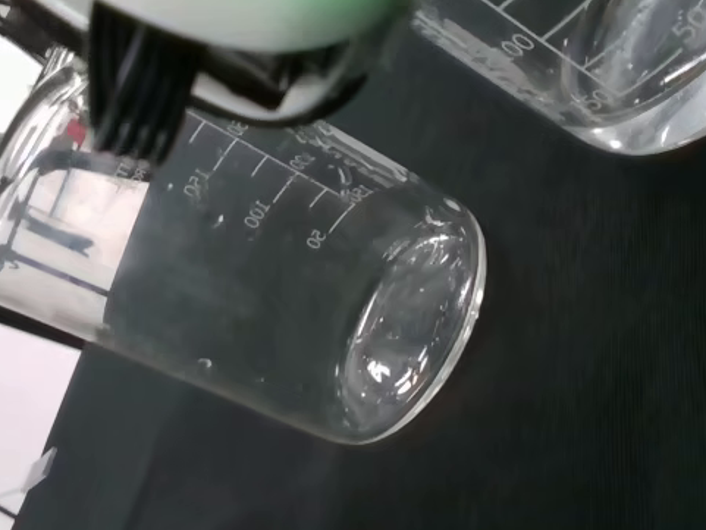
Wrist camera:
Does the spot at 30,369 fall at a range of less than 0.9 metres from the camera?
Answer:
No
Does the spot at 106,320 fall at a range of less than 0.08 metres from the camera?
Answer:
No
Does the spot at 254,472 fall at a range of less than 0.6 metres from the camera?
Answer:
Yes
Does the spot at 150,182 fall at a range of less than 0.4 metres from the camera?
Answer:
Yes
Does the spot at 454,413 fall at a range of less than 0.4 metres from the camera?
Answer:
Yes
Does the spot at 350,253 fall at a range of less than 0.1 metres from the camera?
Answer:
No
